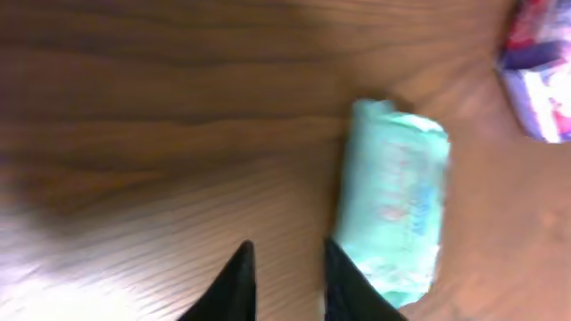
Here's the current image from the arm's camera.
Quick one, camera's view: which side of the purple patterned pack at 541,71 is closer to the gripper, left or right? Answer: left
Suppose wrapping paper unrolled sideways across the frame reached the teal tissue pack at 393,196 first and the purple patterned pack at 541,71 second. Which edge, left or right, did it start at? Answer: left
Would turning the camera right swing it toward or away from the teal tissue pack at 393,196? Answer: toward
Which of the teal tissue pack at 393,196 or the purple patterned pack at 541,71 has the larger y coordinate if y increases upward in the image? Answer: the purple patterned pack
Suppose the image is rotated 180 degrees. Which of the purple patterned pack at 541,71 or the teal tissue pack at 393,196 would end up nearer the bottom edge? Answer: the purple patterned pack
